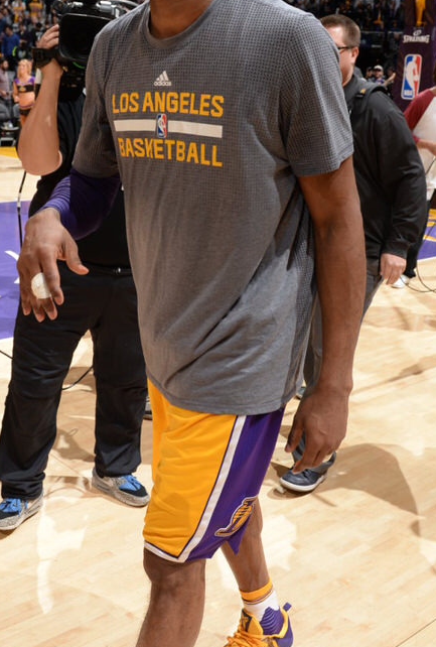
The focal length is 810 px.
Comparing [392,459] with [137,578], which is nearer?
[137,578]

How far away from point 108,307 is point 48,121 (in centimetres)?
72

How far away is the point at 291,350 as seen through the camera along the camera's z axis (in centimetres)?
172

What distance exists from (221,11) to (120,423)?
2025 millimetres

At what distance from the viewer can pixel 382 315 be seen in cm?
621

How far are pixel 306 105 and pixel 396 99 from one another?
10447 mm

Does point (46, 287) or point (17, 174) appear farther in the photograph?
point (17, 174)

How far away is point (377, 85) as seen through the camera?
11.8ft

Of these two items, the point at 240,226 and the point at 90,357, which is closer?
the point at 240,226

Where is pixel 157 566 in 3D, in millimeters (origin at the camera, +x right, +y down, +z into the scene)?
(-128, 510, 1734)

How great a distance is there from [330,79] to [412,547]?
2.11 m

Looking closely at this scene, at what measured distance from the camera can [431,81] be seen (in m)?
11.1

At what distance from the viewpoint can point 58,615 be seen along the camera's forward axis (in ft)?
8.49

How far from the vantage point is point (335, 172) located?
5.17 feet

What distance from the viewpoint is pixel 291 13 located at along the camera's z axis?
4.98 feet

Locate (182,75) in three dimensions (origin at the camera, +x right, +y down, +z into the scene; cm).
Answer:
(-7, -49, 156)

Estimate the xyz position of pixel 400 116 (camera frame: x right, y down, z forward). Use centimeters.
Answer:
(79, -90, 349)

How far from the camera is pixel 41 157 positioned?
2754 mm

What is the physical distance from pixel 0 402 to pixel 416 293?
4.01 metres

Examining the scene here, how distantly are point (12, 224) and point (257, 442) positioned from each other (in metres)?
7.12

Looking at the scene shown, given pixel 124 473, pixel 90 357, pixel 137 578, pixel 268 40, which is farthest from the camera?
pixel 90 357

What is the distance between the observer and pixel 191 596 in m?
1.75

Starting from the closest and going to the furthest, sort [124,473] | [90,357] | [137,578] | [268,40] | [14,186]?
[268,40]
[137,578]
[124,473]
[90,357]
[14,186]
